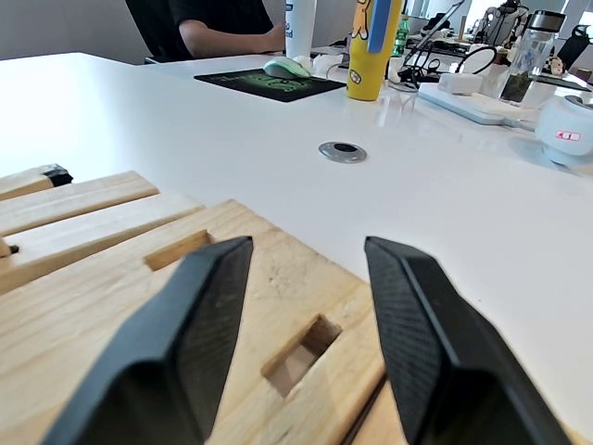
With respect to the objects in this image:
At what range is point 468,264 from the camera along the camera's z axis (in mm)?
195

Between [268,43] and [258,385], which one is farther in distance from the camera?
[268,43]

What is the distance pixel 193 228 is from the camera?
0.535 ft

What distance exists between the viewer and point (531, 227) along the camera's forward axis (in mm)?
240

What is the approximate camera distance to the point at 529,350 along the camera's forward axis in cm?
14.5

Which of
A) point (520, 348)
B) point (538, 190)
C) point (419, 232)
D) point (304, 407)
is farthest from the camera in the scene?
point (538, 190)

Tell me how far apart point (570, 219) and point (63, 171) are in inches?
17.51

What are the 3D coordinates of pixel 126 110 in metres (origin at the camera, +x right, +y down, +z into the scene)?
(-0.241, -0.172, 0.389)

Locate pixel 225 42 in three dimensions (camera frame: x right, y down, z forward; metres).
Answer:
(-0.246, -0.633, 0.922)

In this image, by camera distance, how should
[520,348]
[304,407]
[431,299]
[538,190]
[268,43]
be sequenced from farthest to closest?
[268,43]
[538,190]
[520,348]
[304,407]
[431,299]

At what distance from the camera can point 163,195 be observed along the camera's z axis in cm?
19.7

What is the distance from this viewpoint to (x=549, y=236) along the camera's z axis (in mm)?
230

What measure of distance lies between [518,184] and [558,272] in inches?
5.91

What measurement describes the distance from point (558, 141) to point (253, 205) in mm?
399

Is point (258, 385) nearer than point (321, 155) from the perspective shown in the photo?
Yes

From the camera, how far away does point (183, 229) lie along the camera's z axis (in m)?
0.162

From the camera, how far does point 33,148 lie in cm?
27.7

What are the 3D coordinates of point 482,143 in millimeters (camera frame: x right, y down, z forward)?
(267, -136, 416)

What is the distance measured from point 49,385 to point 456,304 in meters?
0.127

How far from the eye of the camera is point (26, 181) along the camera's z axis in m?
0.212

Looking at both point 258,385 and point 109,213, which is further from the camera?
point 109,213

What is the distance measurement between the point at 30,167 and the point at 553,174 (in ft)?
1.827

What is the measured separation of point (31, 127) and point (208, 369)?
1.346 ft
